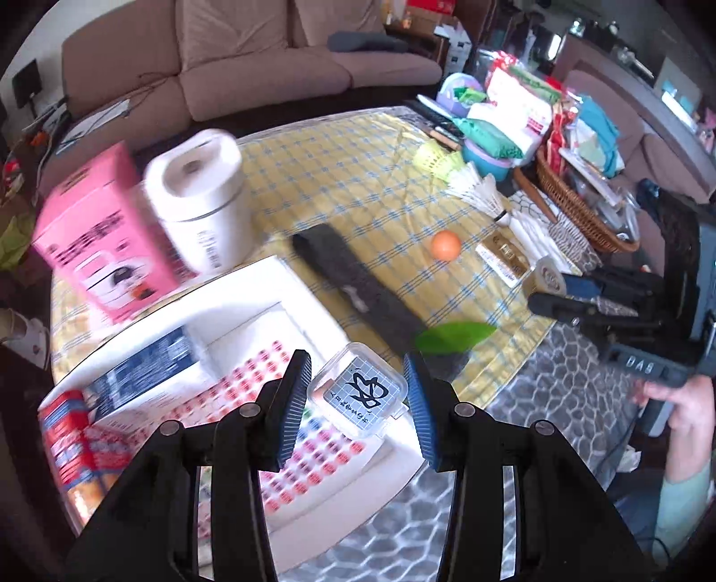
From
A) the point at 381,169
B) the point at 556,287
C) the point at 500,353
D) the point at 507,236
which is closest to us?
the point at 556,287

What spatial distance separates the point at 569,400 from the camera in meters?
0.253

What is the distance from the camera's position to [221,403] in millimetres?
212

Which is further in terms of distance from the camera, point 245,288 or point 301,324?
point 301,324

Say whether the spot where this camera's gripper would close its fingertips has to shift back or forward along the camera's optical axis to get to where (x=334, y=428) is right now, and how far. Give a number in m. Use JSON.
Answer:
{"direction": "forward", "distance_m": 0.084}

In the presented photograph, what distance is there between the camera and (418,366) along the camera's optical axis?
0.333ft

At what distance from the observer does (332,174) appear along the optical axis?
39.9 centimetres

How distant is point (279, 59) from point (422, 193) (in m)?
0.977

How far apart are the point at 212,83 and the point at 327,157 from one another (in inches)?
27.67

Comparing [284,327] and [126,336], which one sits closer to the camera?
[126,336]

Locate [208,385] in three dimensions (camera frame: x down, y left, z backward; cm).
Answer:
(8.6, 13.1, -21.0)

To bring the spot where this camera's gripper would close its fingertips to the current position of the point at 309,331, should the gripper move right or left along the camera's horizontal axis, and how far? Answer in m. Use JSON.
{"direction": "left", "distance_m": 0.042}

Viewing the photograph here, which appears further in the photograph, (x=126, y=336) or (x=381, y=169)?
(x=381, y=169)

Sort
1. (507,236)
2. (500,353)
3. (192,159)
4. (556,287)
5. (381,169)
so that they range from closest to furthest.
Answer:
1. (556,287)
2. (192,159)
3. (500,353)
4. (507,236)
5. (381,169)

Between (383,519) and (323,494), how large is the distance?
60 mm

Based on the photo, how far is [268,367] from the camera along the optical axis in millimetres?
234

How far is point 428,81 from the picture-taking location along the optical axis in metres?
1.097

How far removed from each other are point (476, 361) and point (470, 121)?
450mm

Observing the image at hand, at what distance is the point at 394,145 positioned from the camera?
0.466 meters

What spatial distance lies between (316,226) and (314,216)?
4.4 cm

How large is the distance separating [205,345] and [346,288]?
0.153 metres

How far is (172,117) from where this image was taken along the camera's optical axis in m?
0.600

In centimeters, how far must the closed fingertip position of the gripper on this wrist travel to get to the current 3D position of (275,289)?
14.4

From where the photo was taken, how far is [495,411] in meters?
0.243

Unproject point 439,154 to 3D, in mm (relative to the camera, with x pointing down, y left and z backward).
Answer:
(-218, -135, -398)

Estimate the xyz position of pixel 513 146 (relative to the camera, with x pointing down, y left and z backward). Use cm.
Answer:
(-27.5, -30.6, -42.1)

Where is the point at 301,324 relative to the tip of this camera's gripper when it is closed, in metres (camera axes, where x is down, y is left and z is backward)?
(-0.001, 0.051, -0.123)
